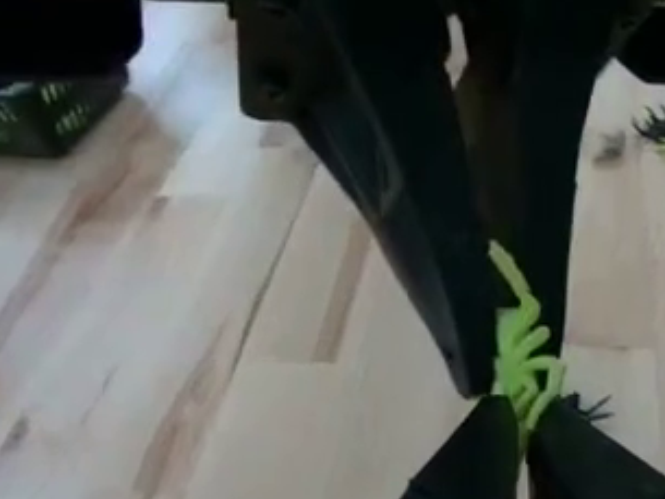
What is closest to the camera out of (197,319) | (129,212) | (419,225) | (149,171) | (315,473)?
(419,225)

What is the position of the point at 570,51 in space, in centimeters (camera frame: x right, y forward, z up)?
(4.0, 11.7, 3.4)

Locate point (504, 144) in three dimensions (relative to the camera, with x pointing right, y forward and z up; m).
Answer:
(0.030, 0.121, 0.018)

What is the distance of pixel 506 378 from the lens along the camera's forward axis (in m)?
0.108

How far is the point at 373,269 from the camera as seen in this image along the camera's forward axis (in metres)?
0.335

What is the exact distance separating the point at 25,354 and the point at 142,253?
72 mm

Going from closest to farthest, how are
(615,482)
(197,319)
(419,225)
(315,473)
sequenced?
(615,482) < (419,225) < (315,473) < (197,319)

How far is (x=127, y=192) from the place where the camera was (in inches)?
16.77

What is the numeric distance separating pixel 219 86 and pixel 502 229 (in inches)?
15.83

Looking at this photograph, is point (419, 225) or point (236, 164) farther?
point (236, 164)

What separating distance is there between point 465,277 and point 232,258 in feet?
0.860

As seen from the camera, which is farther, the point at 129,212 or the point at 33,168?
the point at 33,168

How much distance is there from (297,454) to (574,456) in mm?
204

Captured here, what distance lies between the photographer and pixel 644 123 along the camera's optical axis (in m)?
0.370

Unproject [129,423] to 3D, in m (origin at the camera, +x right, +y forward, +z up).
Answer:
(-0.081, 0.300, -0.071)

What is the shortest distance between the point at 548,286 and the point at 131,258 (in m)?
0.300

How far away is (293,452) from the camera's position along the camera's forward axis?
0.887 feet

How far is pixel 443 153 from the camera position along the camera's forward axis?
4.44 inches

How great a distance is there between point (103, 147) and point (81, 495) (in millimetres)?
248

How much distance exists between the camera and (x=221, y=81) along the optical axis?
50.1cm

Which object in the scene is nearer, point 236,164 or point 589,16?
point 589,16

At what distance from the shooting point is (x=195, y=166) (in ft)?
1.414

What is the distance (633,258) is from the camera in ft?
0.990
